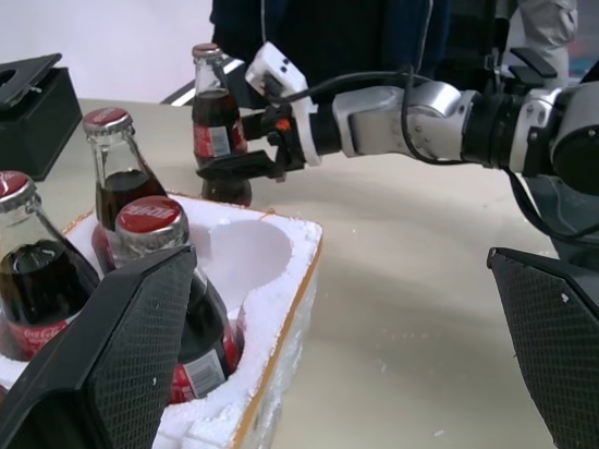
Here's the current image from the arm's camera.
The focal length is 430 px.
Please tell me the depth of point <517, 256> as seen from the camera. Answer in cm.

Around 8.9 centimetres.

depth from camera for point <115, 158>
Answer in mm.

Around 267 millimetres.

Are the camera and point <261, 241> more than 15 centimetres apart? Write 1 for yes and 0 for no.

1

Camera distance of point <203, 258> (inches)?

Around 12.3 inches.

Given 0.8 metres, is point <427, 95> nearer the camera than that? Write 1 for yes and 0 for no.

1

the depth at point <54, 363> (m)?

Around 0.059 metres.

